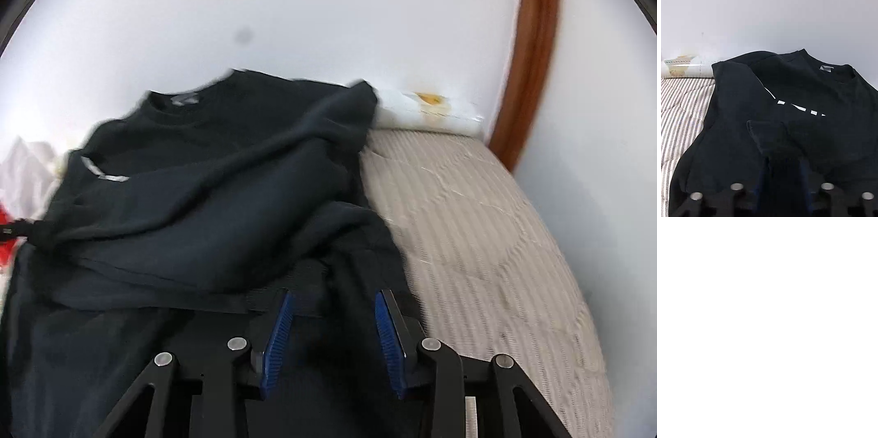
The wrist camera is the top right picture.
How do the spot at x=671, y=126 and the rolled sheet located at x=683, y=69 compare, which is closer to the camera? It's the spot at x=671, y=126.
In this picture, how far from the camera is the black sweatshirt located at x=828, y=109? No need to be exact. About 28 cm.
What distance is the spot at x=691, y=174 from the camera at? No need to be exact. Roughly 12 cm.
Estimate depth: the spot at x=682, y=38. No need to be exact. 25 cm.
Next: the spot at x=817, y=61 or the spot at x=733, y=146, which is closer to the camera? The spot at x=733, y=146 is nearer the lens.
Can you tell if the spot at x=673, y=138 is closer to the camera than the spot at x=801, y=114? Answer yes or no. Yes
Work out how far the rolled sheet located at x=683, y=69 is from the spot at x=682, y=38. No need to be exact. About 9 cm apart.
